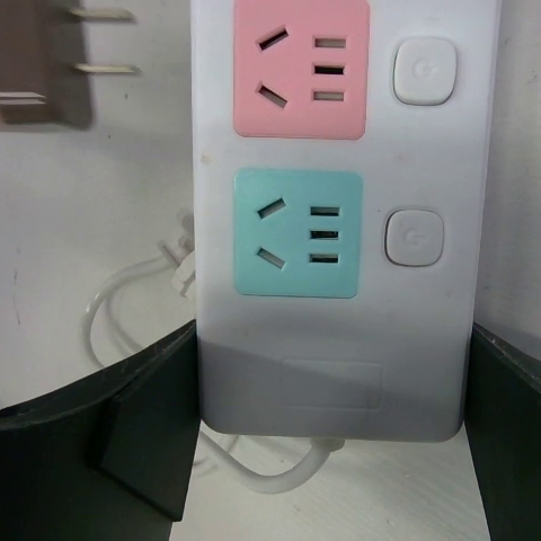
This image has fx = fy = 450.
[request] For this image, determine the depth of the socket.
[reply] About 117 millimeters
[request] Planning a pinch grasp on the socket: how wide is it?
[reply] About 34 millimeters
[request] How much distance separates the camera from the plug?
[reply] About 109 millimeters
